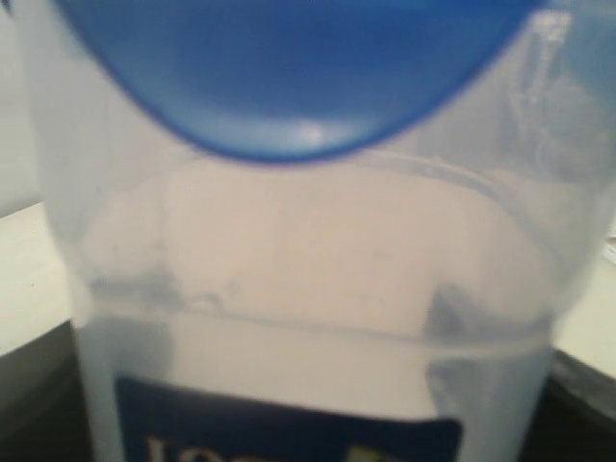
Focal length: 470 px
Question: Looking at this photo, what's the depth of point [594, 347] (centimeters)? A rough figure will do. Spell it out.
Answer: Thirty-one centimetres

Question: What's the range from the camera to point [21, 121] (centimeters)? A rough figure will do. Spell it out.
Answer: Fifty centimetres

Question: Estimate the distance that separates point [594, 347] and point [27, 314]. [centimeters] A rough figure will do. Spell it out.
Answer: Thirty-nine centimetres

